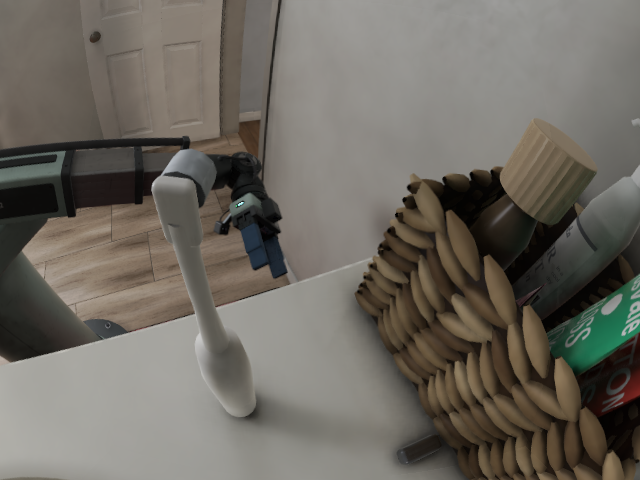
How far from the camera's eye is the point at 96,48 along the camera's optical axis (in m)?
1.18

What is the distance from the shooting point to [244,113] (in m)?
2.24

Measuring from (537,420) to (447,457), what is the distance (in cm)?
13.7

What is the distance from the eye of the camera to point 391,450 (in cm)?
23.9

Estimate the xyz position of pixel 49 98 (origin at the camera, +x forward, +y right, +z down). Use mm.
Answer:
(1311, -1814, -949)

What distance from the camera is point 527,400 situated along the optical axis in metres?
0.15

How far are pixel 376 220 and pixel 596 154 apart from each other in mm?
504

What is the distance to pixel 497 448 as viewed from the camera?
181 mm

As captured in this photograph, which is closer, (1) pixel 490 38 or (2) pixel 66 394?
(2) pixel 66 394

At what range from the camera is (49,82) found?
1238 millimetres

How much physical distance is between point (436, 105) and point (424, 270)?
36.2 cm

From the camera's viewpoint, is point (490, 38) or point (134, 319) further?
point (134, 319)

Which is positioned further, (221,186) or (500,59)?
(221,186)

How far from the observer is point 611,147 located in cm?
22.7

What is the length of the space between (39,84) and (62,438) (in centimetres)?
224.0

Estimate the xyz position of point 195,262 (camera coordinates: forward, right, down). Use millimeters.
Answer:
(76, -33, 6)

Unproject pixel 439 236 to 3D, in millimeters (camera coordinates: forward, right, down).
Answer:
(207, 86, -3)

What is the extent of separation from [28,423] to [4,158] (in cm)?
41.9

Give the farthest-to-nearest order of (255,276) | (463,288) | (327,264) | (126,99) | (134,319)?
(126,99)
(255,276)
(134,319)
(327,264)
(463,288)

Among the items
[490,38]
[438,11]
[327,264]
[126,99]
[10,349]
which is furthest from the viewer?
[126,99]

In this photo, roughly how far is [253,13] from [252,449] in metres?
2.27

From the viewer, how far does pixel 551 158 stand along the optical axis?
0.508ft

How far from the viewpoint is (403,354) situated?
27.9cm
